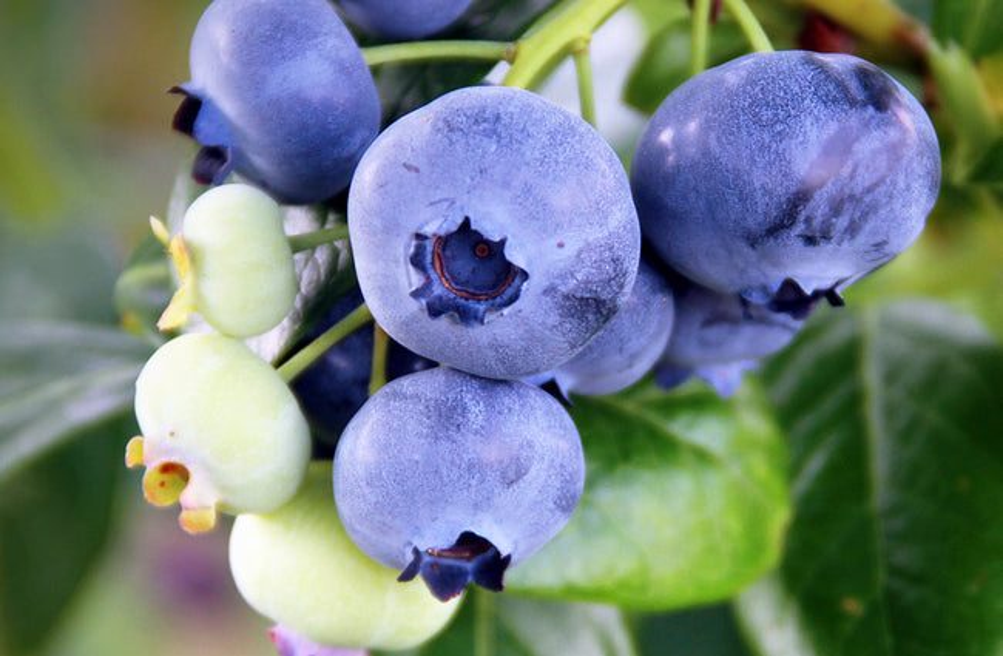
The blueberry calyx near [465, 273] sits 0.09 meters from the camera.
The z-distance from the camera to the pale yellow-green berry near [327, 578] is 0.10 meters.
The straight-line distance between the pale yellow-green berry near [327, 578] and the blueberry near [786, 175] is 0.03 meters.
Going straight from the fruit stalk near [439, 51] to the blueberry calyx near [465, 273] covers 0.02 meters.
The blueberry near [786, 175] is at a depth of 0.09 meters.
